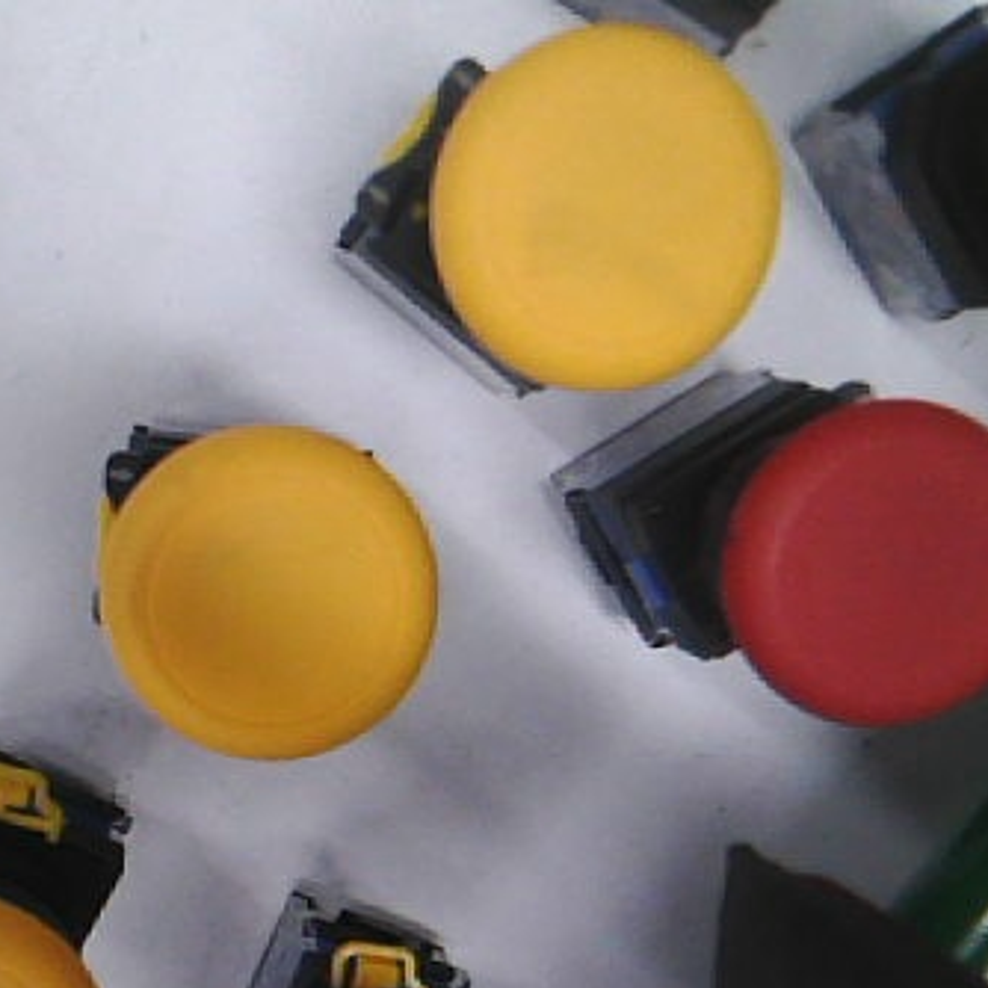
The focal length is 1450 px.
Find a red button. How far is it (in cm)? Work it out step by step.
Location: (888, 533)
Opposite edges: (885, 400), (885, 723)
Apparent span = 723 - 400 = 323 px
Actual span: about 3.8 cm
Depth = focal length * actual span / apparent span = 1450 * 3.8 / 323 = 17.1 cm
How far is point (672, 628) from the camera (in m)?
0.216
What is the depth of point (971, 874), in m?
0.191
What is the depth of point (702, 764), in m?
0.252
